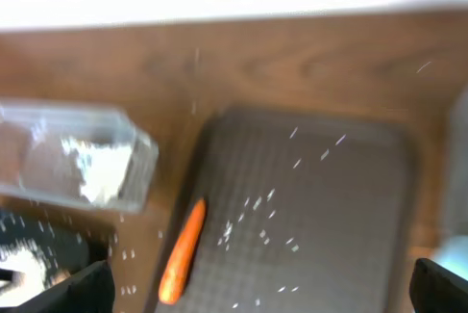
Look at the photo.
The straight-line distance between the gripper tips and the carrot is 336 mm.
